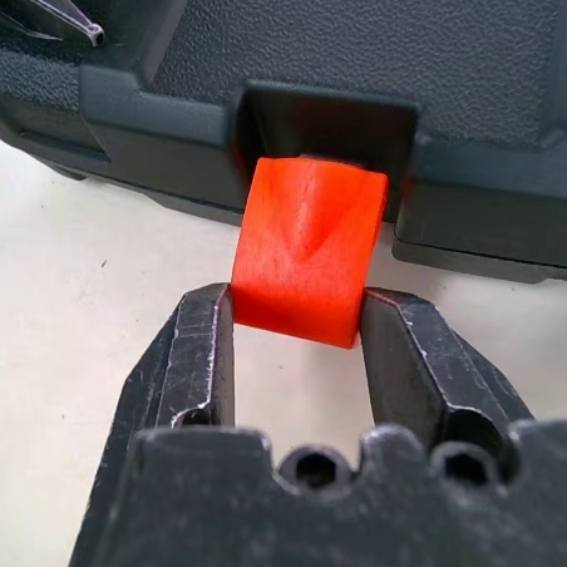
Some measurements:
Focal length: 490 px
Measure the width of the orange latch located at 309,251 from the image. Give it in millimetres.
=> Around 27 mm, I'd say.
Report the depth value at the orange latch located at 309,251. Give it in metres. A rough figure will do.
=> 0.10 m or so.
